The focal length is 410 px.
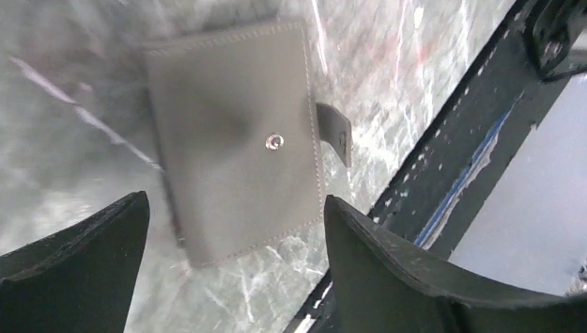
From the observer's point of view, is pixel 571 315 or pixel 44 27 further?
pixel 44 27

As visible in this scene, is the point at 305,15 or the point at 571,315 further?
the point at 305,15

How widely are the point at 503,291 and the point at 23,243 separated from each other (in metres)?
0.165

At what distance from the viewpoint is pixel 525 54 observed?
35.5 cm

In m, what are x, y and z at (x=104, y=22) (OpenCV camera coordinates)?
(-0.073, -0.056, 0.148)

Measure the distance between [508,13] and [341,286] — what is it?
305 mm

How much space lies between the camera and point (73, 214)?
0.162 metres

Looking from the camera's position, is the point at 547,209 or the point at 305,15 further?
the point at 547,209

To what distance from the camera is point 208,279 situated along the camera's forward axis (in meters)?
0.218

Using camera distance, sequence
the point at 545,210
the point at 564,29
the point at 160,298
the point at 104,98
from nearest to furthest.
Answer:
the point at 104,98 → the point at 160,298 → the point at 564,29 → the point at 545,210

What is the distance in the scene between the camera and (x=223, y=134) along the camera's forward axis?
6.90 inches

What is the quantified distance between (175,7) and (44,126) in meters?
0.071

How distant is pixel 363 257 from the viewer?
0.101m

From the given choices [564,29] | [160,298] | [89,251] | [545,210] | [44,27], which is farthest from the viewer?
[545,210]

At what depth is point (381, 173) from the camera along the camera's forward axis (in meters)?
0.285

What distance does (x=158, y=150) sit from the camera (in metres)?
0.177

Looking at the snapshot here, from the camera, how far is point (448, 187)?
0.343 meters

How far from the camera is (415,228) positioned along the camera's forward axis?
332 mm

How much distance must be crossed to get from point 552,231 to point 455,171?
0.282 meters

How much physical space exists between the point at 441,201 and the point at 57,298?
12.34 inches

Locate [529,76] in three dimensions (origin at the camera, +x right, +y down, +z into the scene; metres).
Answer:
(0.202, -0.078, 0.368)

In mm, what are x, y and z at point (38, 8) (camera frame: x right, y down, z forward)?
(-90, -56, 133)
